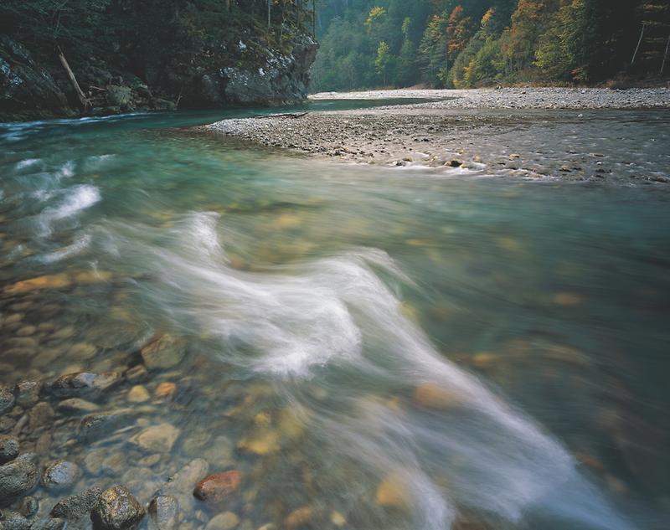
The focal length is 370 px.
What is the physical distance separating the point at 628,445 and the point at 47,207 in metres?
5.93

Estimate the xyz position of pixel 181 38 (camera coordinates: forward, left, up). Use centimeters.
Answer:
(2514, 1047, 1540)

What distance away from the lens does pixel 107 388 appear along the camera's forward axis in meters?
1.66

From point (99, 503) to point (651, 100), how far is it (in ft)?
78.9

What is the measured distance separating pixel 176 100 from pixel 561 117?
23.3 metres

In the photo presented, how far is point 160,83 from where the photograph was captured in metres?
25.5

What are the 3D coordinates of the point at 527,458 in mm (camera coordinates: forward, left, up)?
(1422, -740, -745)

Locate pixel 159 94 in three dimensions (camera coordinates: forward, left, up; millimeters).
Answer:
(25094, 11930, 11616)

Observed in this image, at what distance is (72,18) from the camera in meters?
19.3

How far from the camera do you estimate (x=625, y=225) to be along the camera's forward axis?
143 inches

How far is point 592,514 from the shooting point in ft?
3.95

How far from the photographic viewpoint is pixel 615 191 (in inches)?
183

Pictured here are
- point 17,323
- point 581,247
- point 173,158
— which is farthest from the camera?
point 173,158

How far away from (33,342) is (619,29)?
4037 centimetres

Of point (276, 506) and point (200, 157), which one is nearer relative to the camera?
point (276, 506)

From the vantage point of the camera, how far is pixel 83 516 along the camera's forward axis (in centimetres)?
113

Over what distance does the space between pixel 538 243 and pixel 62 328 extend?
369 cm

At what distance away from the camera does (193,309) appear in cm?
246

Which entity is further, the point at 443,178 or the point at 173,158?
the point at 173,158

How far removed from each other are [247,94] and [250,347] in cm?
2888

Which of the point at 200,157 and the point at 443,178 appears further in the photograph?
the point at 200,157

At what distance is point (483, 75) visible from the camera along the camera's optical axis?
54.3m

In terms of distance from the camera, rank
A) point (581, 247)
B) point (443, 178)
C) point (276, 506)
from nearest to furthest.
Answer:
point (276, 506)
point (581, 247)
point (443, 178)
